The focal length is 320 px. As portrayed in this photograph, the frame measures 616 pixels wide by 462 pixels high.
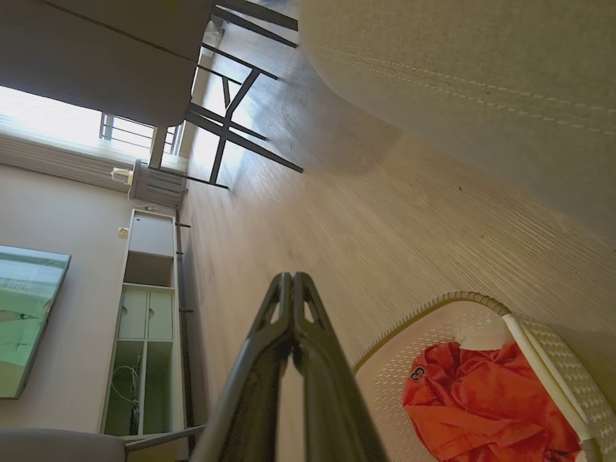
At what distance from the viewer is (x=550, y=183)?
0.640ft

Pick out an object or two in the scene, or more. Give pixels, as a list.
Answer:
- basket (573, 378)

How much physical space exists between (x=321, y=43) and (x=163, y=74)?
65.3 cm

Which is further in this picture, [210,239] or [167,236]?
[167,236]

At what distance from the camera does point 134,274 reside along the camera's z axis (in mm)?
2322

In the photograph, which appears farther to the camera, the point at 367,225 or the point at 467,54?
the point at 367,225

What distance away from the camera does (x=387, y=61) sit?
247 millimetres

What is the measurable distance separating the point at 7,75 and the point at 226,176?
4.602ft

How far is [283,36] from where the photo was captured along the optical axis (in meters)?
1.473

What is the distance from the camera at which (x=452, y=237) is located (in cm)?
56.5

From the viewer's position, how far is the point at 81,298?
2.247 m

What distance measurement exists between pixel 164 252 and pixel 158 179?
1.515 meters

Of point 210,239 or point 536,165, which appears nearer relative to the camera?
point 536,165

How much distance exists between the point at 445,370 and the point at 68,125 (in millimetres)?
4353

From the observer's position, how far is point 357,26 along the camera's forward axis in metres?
0.276

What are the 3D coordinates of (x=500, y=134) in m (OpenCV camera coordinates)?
(0.113, -0.057, 0.191)

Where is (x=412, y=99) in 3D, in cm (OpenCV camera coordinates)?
(7.7, -9.7, 23.8)

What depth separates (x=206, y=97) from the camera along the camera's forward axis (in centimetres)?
311.6
